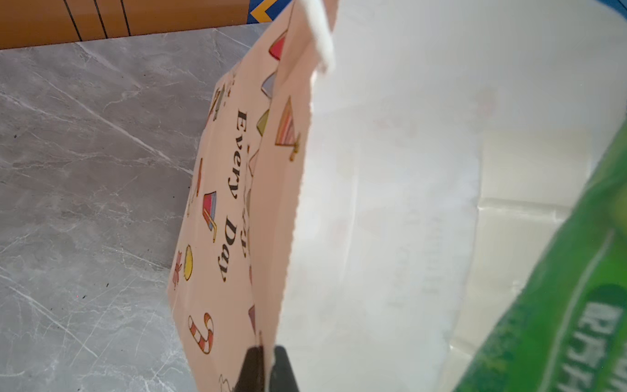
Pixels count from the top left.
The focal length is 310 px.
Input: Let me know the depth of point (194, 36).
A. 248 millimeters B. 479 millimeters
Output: B. 479 millimeters
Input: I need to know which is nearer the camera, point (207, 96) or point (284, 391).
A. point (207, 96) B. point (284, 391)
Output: B. point (284, 391)
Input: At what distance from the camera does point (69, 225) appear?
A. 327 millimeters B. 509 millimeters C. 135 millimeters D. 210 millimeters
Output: A. 327 millimeters
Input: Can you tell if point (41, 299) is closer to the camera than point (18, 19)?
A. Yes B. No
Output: A. Yes
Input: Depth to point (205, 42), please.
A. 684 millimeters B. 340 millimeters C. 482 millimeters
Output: C. 482 millimeters
